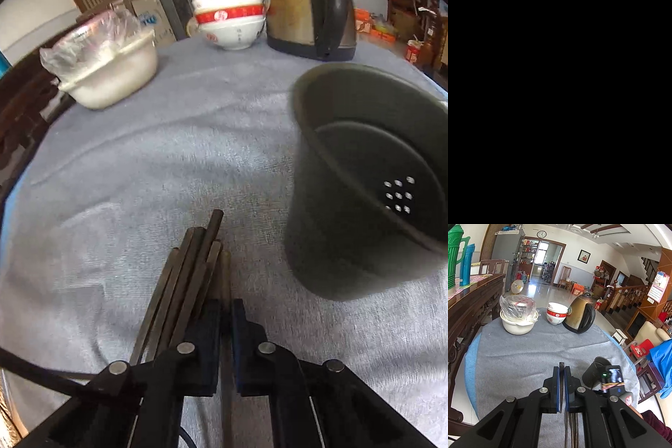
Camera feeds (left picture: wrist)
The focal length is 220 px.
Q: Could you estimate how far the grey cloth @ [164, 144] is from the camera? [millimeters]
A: 204 millimeters
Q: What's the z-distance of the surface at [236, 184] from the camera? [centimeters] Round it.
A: 17 centimeters
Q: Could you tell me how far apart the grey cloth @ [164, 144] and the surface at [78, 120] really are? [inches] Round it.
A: 10 inches
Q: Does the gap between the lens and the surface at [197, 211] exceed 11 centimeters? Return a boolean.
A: True
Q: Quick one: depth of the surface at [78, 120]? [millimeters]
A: 302 millimeters
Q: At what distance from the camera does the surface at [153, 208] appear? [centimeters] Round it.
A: 17 centimeters
